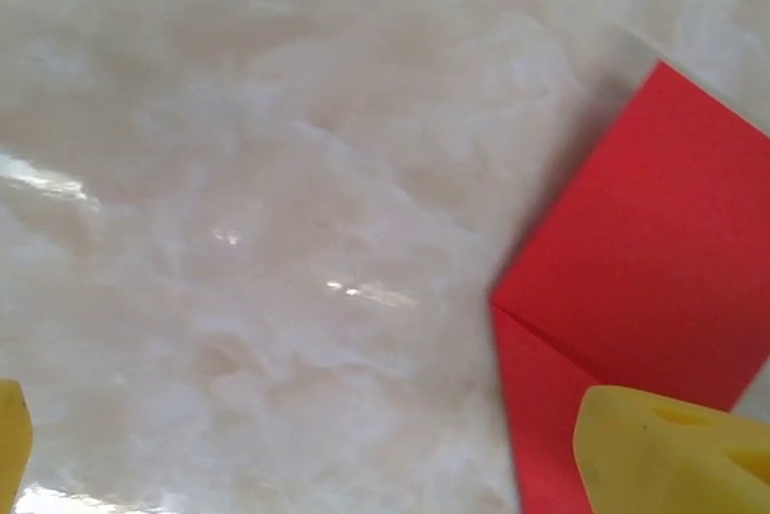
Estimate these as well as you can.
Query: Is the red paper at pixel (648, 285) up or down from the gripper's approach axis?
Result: down
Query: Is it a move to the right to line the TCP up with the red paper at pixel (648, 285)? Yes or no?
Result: yes
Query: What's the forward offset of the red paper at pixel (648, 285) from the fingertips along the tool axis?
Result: approx. 0.104 meters
